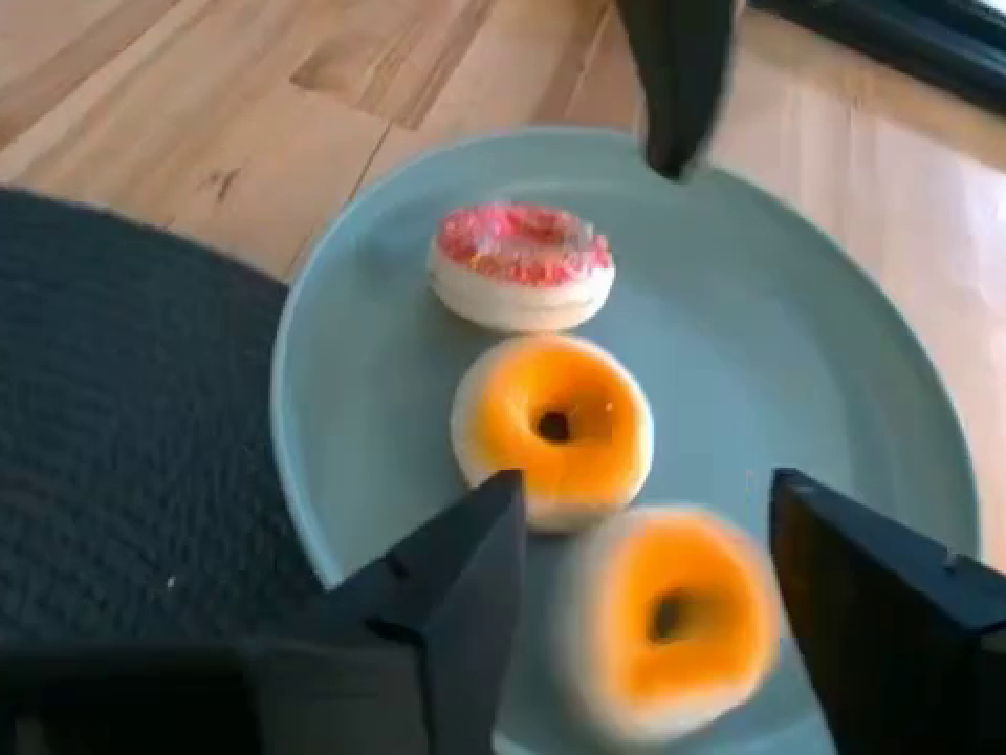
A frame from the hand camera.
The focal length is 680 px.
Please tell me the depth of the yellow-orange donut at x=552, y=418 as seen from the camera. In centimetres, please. 16.2 cm.
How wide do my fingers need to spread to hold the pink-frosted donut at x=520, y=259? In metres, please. 0.046 m.
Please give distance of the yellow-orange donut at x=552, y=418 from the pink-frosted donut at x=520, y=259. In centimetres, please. 4.0 cm.
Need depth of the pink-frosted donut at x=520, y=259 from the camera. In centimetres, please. 16.8 cm.
